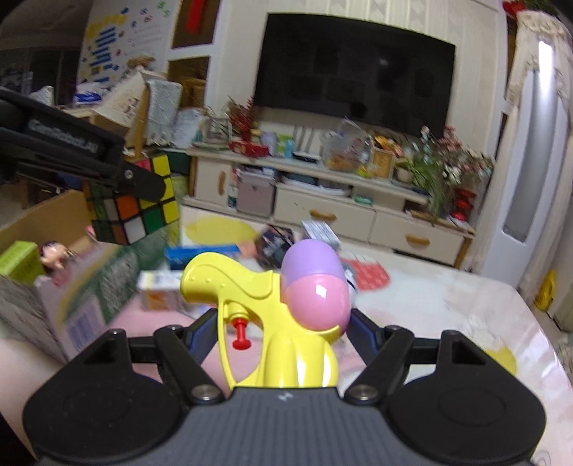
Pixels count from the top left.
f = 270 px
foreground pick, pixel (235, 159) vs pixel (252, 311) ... Pixel (252, 311).
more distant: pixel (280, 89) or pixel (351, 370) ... Pixel (280, 89).
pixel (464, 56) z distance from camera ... 95 cm.
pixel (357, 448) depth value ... 4 cm.
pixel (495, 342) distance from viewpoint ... 29 cm.
